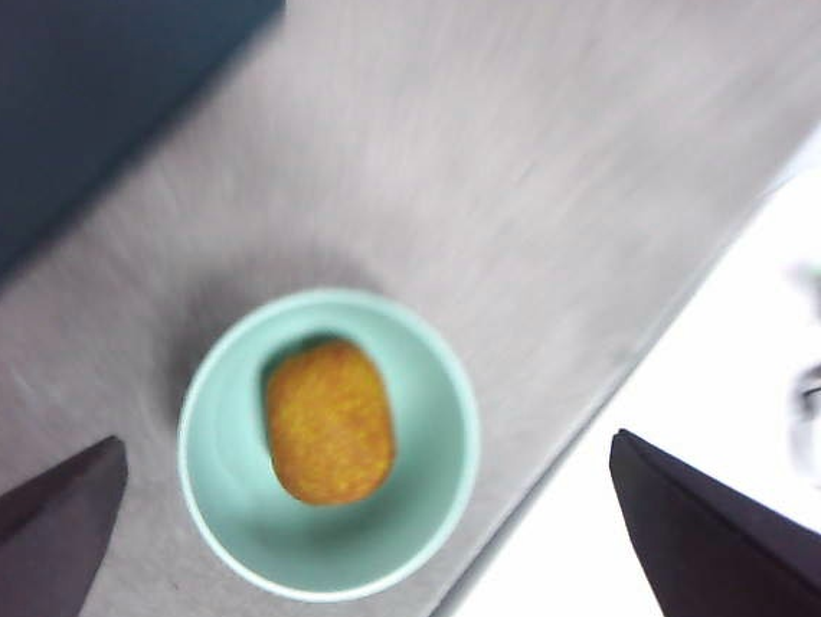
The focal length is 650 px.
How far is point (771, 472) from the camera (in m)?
0.351
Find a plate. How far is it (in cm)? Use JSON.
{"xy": [42, 105], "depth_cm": 32.2}
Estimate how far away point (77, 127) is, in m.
0.323
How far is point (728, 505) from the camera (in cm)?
9.1
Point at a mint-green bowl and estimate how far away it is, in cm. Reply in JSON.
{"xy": [223, 500], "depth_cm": 28.3}
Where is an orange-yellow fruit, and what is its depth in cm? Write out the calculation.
Position in the image: (330, 423)
Edges: (320, 343), (339, 504)
Apparent span = sqrt((339 - 320)**2 + (504 - 343)**2) = 162 px
Actual span ~ 7.0 cm
Distance = focal length * actual span / apparent span = 650 * 7.0 / 162 = 28.1 cm
